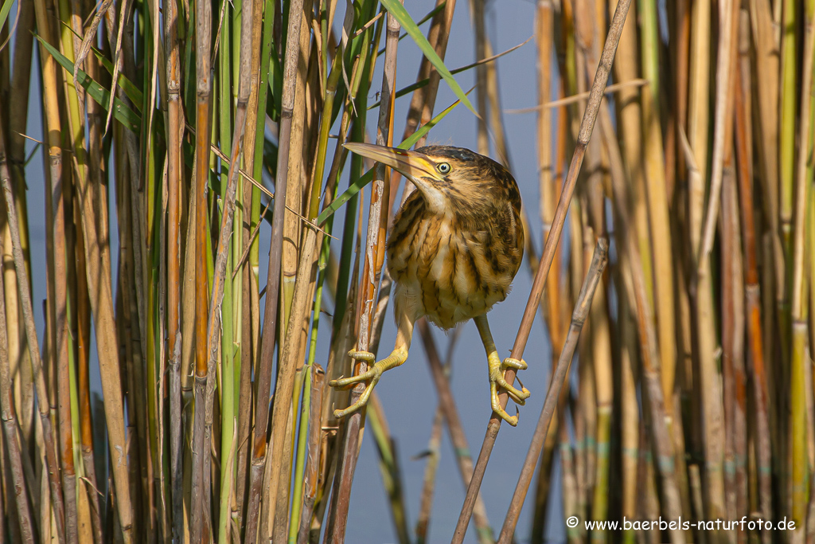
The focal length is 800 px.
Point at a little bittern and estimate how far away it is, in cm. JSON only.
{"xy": [449, 253], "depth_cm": 52.8}
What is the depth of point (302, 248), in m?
0.443
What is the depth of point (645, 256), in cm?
60.1
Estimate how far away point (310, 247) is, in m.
0.429
